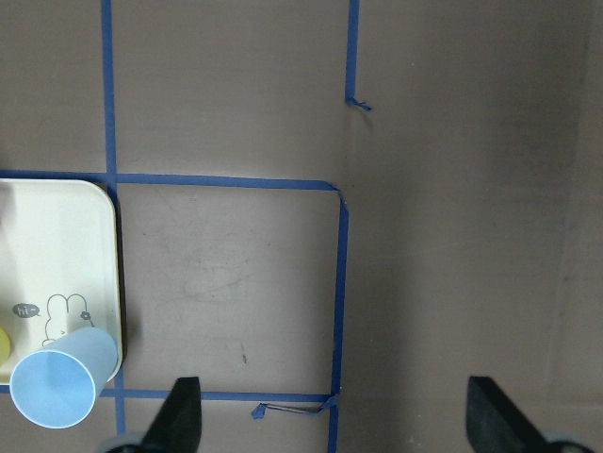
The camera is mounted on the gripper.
the blue cup horizontal side vs hand: Left
axial distance tip to the blue cup: 11 inches
